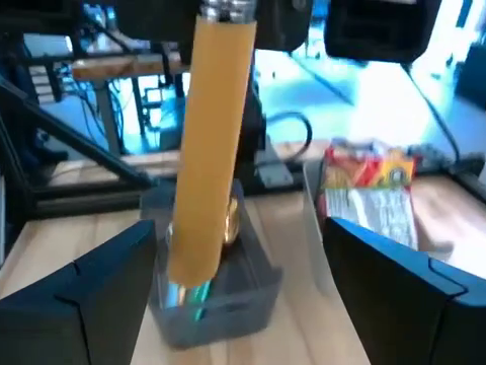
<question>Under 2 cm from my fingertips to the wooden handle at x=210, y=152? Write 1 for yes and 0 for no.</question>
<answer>0</answer>
